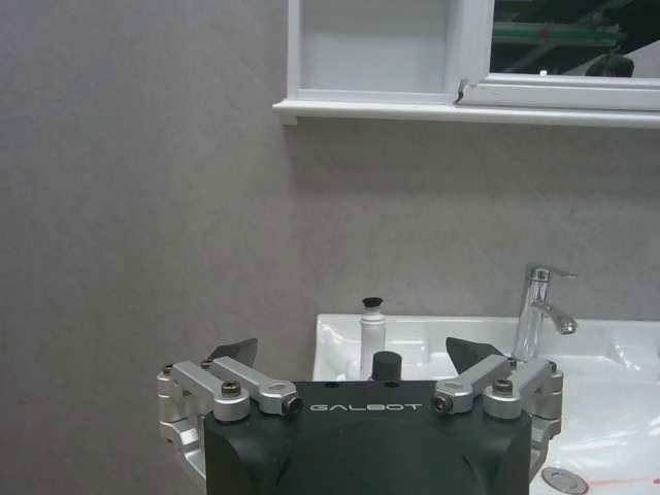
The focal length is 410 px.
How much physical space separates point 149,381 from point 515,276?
772 mm

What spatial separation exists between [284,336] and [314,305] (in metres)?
0.089

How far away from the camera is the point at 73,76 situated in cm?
74.3

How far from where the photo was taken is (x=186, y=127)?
0.758 metres

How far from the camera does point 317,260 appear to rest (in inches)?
31.23

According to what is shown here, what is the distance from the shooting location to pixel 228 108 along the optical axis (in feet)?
2.473

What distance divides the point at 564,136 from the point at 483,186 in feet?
0.585

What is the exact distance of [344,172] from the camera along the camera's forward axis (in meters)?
0.769

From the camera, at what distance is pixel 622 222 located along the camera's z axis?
788 mm

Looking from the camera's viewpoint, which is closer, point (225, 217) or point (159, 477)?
point (225, 217)

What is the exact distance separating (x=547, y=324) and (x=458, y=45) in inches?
21.51

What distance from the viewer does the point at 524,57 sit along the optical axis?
2.218 feet

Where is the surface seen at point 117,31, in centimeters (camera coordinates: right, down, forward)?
(-39.6, -40.8, 73.3)

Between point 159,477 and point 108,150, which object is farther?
point 159,477

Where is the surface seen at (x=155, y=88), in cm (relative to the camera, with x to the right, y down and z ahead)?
(-33.1, -30.8, 74.8)

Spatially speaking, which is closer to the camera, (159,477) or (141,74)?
(141,74)

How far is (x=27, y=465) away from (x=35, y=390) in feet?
0.571

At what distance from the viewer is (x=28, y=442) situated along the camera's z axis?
0.844 meters

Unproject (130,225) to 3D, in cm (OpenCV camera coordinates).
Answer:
(-39.4, -5.4, 78.2)

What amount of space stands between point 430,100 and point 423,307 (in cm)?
39.0

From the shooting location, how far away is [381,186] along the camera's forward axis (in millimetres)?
773
